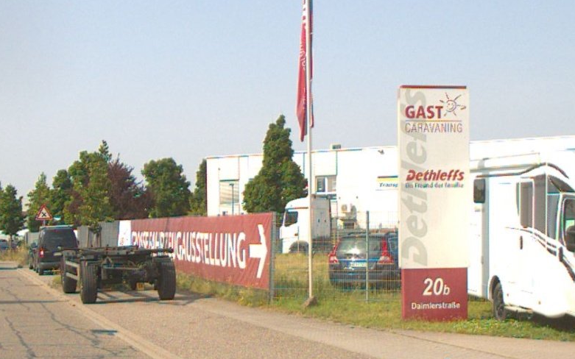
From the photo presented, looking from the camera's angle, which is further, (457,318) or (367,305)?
(367,305)

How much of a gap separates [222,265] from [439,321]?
1188 cm

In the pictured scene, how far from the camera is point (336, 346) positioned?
1714 centimetres

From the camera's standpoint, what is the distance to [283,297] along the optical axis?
26.7 meters

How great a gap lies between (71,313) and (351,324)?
8.58 meters

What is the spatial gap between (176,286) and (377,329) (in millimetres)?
11368

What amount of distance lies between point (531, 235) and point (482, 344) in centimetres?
342

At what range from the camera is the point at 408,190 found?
21.0 meters

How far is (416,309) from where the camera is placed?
21.0m

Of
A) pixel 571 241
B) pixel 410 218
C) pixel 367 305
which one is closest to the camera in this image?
pixel 571 241

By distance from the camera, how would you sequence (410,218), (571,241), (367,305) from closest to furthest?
(571,241), (410,218), (367,305)

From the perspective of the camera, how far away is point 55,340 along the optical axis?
19911 millimetres

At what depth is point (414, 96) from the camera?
21113mm

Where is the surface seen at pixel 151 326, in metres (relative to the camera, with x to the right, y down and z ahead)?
(-2.60, 2.67, 22.45)

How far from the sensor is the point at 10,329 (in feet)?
73.2

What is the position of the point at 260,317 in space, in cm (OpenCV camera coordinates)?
(-53, 260, 2352)

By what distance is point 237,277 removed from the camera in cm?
3014

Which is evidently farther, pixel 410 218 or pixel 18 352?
pixel 410 218

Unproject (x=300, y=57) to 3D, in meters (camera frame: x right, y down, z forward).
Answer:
(0.28, -2.56, 26.55)

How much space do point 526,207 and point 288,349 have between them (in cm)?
642

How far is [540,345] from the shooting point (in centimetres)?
1661

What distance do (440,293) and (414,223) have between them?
1284 mm
